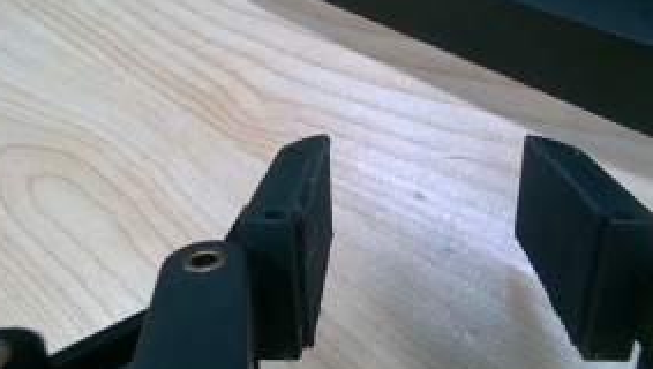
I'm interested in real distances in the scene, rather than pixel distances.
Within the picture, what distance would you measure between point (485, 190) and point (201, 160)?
8.5 cm

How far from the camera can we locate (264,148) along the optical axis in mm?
153

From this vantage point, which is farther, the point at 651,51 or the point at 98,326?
the point at 98,326

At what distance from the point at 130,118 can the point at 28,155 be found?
0.113 feet

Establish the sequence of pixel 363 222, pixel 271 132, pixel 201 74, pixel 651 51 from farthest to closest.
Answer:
1. pixel 201 74
2. pixel 271 132
3. pixel 363 222
4. pixel 651 51

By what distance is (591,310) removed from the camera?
0.239ft

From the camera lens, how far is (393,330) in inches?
4.56

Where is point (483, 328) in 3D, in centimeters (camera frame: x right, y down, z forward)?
(3.5, 3.2, 11.1)

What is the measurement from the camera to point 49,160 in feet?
0.565

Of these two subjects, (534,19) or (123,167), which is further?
(123,167)

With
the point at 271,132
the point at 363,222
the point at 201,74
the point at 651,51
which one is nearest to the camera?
the point at 651,51

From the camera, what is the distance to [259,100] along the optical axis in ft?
0.541

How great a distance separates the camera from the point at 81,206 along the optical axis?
0.158m

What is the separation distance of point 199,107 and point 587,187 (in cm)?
12.8

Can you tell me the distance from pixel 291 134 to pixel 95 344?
3.68 inches

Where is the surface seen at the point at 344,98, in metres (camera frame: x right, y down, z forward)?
(0.006, -0.027, 0.157)

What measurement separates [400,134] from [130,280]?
83 millimetres

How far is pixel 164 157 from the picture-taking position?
0.161 m

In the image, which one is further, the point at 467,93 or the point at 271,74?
the point at 271,74

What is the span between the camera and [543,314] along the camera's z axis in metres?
0.109

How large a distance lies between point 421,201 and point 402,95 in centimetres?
3.8

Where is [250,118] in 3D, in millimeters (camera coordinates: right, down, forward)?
(-23, -21, 161)

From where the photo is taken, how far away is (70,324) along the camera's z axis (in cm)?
13.8
